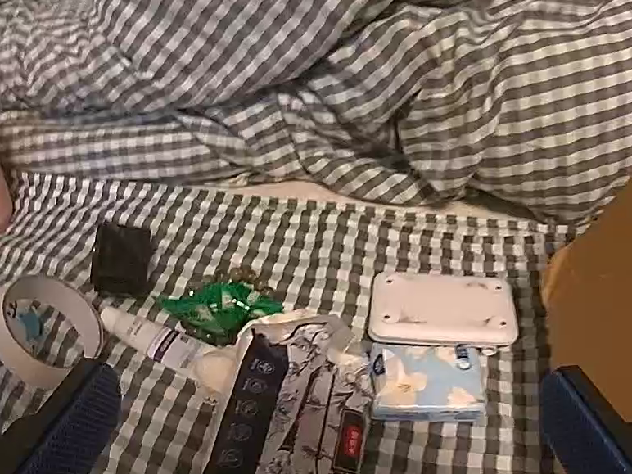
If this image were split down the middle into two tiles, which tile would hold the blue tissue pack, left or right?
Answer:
Right.
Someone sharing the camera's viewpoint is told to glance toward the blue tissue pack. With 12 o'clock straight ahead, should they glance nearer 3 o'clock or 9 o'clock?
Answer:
3 o'clock.
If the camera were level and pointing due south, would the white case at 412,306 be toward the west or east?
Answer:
West.
